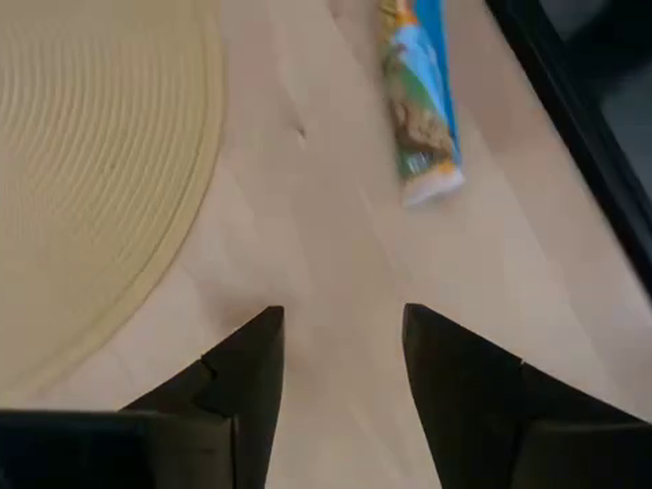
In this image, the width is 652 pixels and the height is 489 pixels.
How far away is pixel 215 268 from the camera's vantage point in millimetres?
244

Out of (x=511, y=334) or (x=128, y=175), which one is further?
(x=511, y=334)

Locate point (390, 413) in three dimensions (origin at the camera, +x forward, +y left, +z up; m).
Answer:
(0.251, -0.036, -0.096)

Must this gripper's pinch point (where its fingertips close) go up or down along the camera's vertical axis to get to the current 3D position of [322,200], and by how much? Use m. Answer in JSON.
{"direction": "up", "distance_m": 0.046}

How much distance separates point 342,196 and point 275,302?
7.5 cm

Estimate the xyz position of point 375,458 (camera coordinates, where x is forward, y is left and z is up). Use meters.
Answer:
(0.245, -0.027, -0.119)

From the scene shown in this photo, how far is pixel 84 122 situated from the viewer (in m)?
0.239

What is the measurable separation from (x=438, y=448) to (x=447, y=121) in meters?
0.232

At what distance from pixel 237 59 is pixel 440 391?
0.246 m

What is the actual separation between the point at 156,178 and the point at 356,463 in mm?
195

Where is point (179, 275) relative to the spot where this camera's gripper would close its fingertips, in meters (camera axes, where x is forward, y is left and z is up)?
(0.130, 0.083, 0.003)

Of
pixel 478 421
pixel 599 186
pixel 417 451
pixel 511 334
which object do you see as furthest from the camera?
pixel 599 186

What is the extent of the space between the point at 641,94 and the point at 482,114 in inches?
4.47

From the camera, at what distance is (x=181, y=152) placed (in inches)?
9.80

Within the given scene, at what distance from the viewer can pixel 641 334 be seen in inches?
11.48

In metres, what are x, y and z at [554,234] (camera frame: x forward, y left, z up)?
(0.293, -0.146, 0.006)

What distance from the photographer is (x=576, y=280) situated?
0.290 m

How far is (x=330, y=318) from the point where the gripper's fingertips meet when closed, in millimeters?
145

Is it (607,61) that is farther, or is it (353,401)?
(607,61)

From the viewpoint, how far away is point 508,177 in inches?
11.52

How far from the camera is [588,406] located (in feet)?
0.208

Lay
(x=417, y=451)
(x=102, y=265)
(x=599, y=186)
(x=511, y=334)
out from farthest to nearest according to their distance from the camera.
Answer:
(x=599, y=186), (x=511, y=334), (x=417, y=451), (x=102, y=265)

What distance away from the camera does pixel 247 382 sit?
67mm

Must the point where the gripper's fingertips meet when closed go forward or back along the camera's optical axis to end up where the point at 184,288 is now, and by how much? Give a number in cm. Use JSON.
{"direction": "forward", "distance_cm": 12.9}

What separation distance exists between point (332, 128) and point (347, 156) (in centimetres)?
2.0

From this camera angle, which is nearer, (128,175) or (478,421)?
(478,421)

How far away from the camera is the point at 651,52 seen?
320 millimetres
